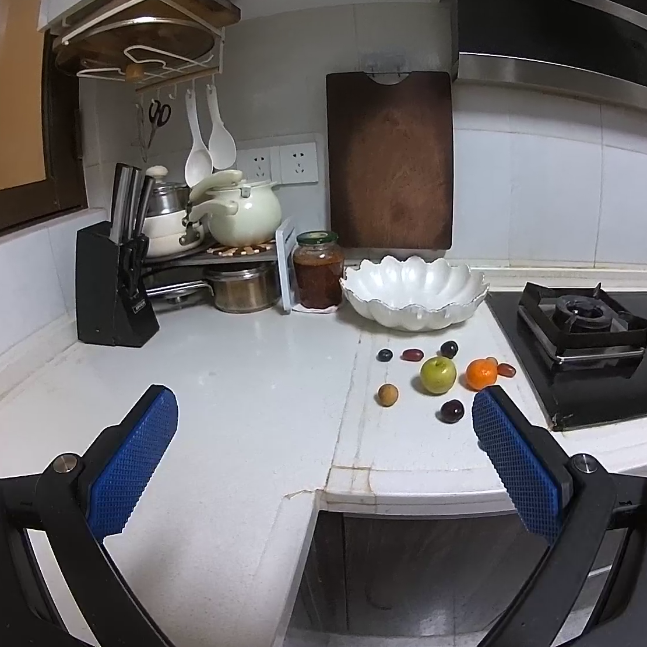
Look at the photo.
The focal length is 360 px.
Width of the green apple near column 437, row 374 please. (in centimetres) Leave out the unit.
4.9
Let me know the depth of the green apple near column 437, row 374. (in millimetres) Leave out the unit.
428
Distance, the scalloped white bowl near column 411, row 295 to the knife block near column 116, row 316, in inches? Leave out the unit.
23.3
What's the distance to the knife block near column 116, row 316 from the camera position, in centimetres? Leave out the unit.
58.0
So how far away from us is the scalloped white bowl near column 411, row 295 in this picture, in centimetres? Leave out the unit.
75.0
